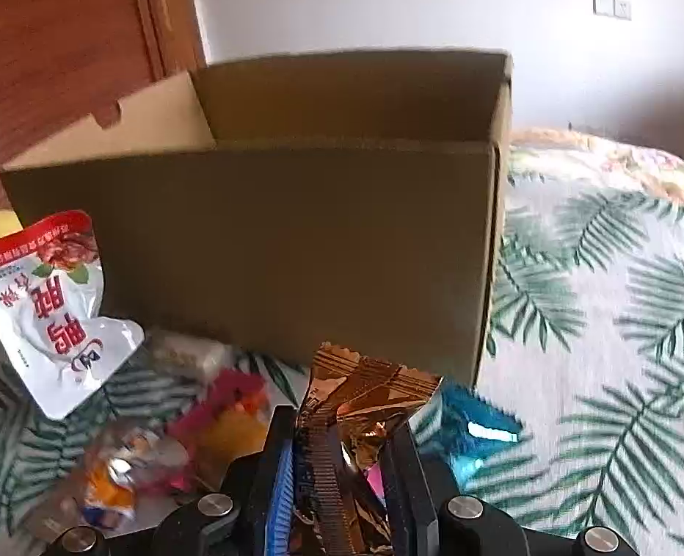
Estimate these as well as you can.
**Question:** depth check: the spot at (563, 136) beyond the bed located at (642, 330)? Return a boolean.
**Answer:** true

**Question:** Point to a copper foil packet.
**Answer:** (348, 441)

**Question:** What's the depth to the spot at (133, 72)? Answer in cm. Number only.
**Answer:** 110.3

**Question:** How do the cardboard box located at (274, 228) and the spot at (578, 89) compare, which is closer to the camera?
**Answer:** cardboard box located at (274, 228)

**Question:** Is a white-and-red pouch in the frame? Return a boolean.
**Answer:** true

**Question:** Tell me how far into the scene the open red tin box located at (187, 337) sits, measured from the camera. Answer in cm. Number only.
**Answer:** open red tin box not visible

